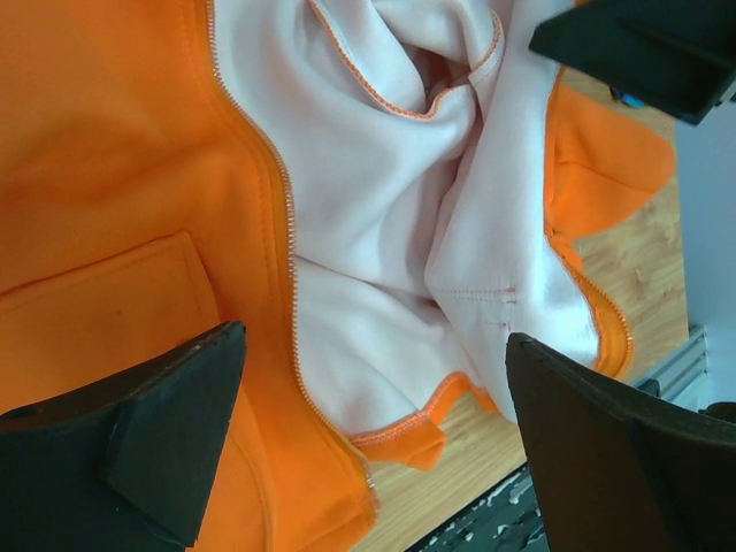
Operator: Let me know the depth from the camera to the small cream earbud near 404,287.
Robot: This photo doesn't show any small cream earbud.
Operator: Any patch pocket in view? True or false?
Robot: True.
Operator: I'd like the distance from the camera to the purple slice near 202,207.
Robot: No purple slice in view, so I can't say.
